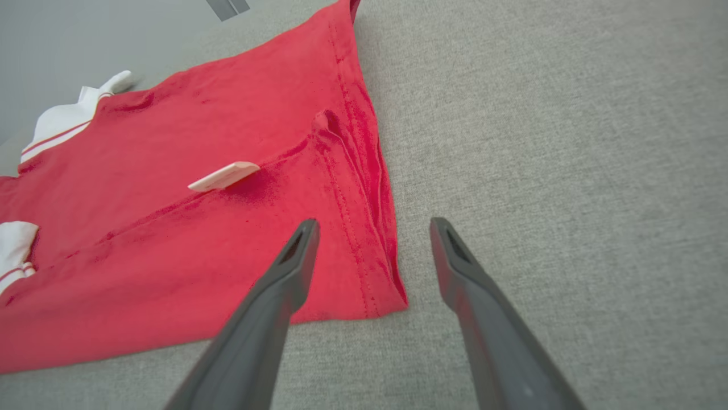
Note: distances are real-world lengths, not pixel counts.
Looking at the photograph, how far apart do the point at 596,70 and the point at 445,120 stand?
82 mm

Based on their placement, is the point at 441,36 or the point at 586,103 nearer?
the point at 586,103

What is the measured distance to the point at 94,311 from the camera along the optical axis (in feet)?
0.55

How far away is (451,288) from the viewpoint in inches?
3.31

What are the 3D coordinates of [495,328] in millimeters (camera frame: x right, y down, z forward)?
(31, 30, 66)

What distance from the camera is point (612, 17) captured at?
15.7 cm

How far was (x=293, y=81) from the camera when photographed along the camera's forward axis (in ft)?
0.66

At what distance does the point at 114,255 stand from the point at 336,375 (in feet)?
0.56

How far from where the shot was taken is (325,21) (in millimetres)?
193

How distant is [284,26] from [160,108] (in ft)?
0.45

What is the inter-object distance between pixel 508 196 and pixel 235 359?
12.3cm

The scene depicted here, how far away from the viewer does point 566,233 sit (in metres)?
0.12

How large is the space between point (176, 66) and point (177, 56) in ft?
0.09

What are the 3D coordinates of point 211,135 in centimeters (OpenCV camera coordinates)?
(-11.5, -5.2, 20.9)

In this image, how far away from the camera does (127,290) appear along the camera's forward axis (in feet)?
0.55

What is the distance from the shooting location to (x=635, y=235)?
10.8cm

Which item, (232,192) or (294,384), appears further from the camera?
(232,192)

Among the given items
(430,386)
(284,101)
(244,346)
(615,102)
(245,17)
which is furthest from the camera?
(245,17)

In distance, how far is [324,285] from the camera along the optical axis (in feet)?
0.45

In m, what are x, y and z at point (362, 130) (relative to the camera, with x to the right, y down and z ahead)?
(-0.001, -0.041, 0.154)

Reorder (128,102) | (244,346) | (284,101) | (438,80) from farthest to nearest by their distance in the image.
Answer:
(128,102) > (284,101) > (438,80) > (244,346)

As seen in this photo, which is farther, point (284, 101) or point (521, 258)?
point (284, 101)

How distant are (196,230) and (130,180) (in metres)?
0.10
